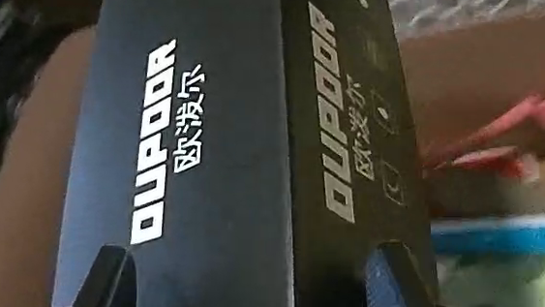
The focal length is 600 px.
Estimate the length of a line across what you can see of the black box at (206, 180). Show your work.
Physical size: about 9.9 cm
Opposite edges: (72, 171), (422, 197)
Size in pixels = sqrt((422 - 72)^2 + (197 - 171)^2) = 351 px
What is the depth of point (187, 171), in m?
0.140
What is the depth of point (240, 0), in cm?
15.8
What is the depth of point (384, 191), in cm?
14.5
